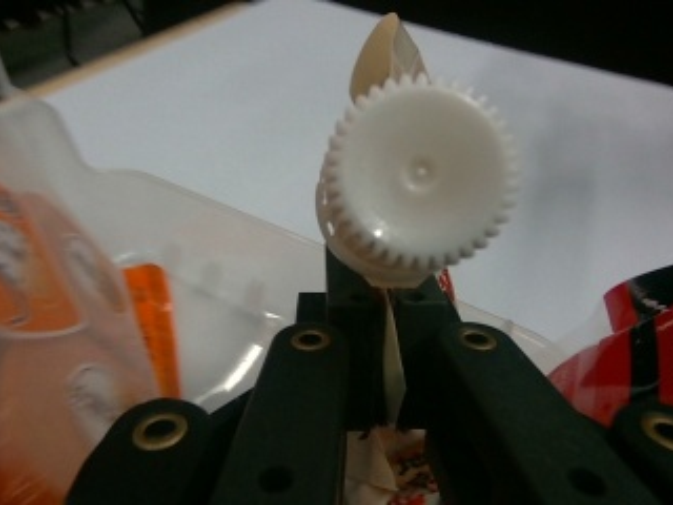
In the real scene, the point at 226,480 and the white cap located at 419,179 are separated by 5.0 centimeters, point to point.
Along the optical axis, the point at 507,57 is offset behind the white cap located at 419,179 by 45.5 centimeters.
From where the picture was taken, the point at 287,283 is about 20.7 centimeters away.
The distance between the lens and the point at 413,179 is 7.3 centimeters.
